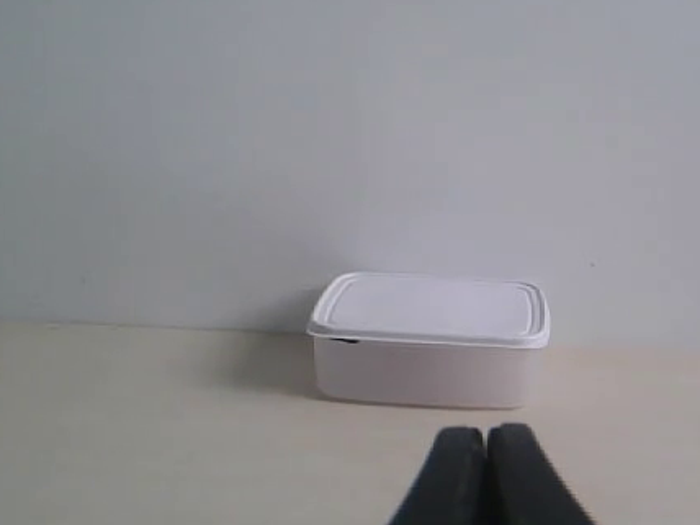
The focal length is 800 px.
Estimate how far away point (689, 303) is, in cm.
73.6
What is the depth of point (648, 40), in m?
0.651
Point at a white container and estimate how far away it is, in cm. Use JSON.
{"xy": [399, 337], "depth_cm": 60.1}
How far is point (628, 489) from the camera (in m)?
0.539
